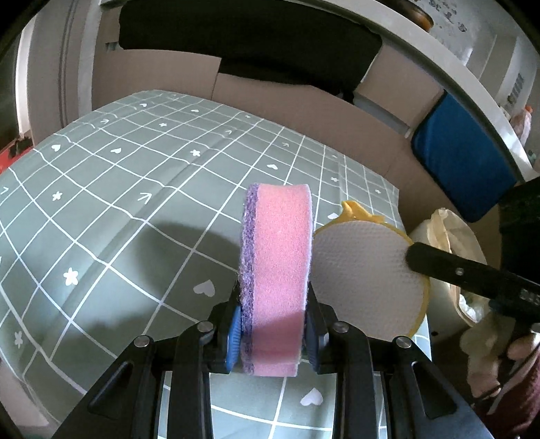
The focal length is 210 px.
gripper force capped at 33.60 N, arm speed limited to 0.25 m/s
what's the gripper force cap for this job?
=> the gripper force is capped at 33.60 N.
Tell me the distance from the viewpoint to pixel <203, 323>. Report lengths in inches.
=> About 3.1 inches.
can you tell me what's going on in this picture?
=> a gripper is holding a fuzzy-edged block upright over a table with a checked cloth, with a round gold-rimmed item just behind it.
Tell me how far it is between the pink sponge located at <276, 273> and the point located at <454, 238>. Report lengths in inches.
=> About 19.2 inches.
What depth does the camera see the pink sponge located at <276, 273> at? Report lengths in inches.
=> About 3.5 inches.
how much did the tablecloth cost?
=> can't tell from the photo
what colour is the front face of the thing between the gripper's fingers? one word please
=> pink
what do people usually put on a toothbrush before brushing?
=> toothpaste
